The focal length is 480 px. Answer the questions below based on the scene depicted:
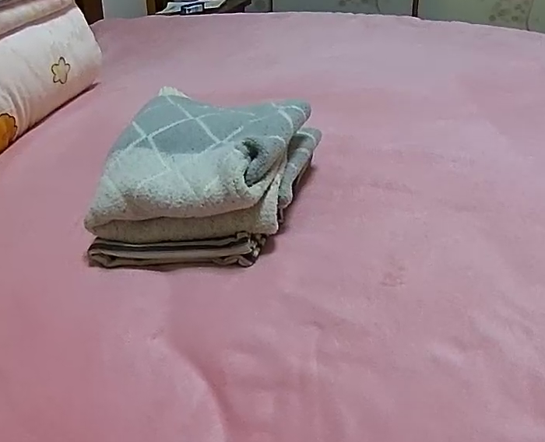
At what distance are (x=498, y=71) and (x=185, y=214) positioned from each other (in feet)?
2.876

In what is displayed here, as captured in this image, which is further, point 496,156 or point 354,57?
point 354,57

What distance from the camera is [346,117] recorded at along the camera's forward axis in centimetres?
85.8

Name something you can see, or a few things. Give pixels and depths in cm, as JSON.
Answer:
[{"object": "pink bed", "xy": [450, 349], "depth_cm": 40.3}]

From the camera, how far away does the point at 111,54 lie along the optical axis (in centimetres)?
151.4

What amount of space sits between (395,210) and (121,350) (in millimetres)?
364

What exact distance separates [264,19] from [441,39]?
2.135 feet

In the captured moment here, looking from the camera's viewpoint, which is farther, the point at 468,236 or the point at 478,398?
the point at 468,236

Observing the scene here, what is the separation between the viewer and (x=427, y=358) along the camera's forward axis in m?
0.400

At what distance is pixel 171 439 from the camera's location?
0.375 m

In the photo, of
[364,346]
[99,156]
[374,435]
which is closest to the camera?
[374,435]

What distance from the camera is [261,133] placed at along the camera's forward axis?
58.1 centimetres

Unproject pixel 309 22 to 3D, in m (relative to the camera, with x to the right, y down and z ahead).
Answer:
(0.087, -0.685, 1.551)

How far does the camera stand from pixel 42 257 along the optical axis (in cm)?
63.7

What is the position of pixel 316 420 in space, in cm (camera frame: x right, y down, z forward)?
(3.2, 16.2, 36.7)

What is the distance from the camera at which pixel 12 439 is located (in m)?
0.400

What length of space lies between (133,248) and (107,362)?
0.158 meters

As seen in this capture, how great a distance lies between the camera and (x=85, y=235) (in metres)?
0.661
